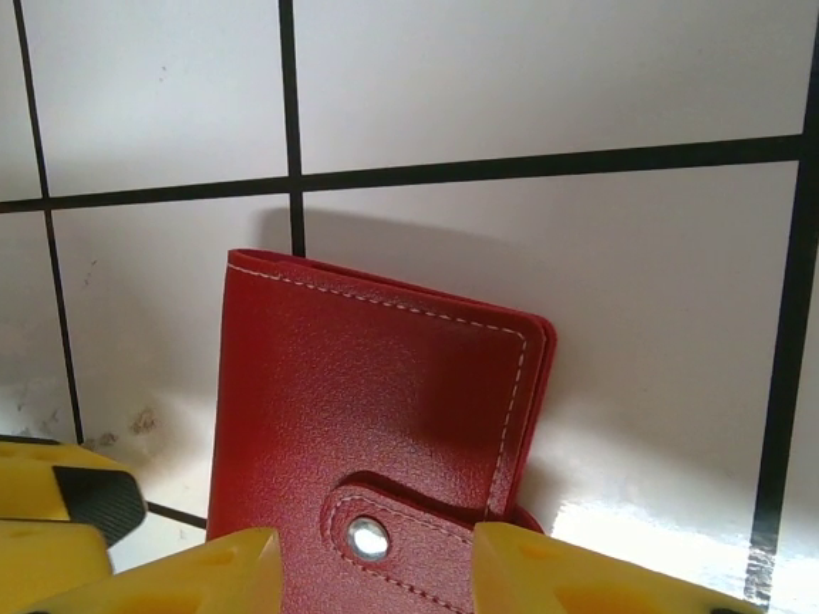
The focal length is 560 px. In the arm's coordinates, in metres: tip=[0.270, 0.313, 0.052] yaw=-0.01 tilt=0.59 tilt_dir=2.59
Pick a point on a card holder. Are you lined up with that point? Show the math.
Card holder: at (364, 412)
Spot straight below the gripper: (433, 499)
Error right in the picture ~ -0.014 m
Error up in the picture ~ 0.017 m
Picture right, in the arm's axes = (cos(yaw), sin(yaw)) = (cos(-0.01), sin(-0.01)) = (1.000, -0.010)
Picture up, in the arm's axes = (-sin(yaw), cos(yaw)) = (0.010, 1.000)
Move = error right * picture right + error up * picture up = -0.014 * (1.000, -0.010) + 0.017 * (0.010, 1.000) = (-0.014, 0.017) m
Goal = tip + move = (0.270, 0.313) + (-0.014, 0.017) = (0.256, 0.330) m
Distance to move = sqrt((-0.014)**2 + 0.017**2) = 0.022 m
Lined up (within 0.02 m)? 0.022 >= 0.02, so no
